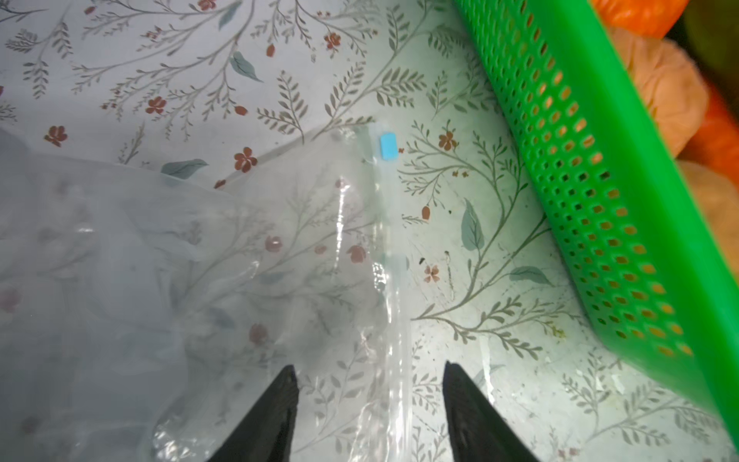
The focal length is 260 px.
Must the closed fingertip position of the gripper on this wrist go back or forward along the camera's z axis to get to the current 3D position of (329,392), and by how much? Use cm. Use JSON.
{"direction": "forward", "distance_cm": 6.2}

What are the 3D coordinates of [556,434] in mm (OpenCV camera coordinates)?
(108, 110, 149)

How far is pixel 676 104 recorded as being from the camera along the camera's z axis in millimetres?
122

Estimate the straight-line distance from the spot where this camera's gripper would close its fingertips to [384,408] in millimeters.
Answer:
77

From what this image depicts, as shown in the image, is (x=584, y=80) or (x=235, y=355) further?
(x=235, y=355)

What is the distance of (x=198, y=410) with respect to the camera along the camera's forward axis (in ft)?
0.511

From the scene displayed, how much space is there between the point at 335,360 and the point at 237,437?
3.94 inches

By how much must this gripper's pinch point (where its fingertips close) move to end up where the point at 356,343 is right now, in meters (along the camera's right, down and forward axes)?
(-0.007, 0.014, 0.066)

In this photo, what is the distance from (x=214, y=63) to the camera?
196mm

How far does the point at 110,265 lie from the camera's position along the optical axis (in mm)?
172

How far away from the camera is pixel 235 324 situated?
0.537 feet

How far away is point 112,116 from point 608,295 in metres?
0.331

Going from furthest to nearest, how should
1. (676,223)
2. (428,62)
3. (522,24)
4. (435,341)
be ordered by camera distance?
1. (428,62)
2. (435,341)
3. (522,24)
4. (676,223)

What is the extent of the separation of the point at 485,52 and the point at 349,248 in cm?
15.0

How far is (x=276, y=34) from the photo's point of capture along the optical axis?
200 mm

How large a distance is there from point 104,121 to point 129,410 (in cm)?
18.7

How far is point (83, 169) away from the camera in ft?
0.603

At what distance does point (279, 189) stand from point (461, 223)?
4.92 inches

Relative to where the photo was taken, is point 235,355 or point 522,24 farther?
point 235,355

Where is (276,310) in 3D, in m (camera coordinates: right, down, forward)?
(-0.060, 0.047, 0.165)

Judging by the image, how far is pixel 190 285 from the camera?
169 millimetres

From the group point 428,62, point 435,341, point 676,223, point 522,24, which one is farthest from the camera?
point 428,62

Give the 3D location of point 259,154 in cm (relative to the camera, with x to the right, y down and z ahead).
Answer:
(-7.8, -5.0, 18.3)

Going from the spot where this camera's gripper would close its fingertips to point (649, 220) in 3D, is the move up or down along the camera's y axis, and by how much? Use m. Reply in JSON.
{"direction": "up", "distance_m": 0.054}

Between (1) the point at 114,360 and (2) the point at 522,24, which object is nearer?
(2) the point at 522,24

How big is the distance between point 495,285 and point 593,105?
0.342 feet

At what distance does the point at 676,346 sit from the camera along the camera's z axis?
9.8cm
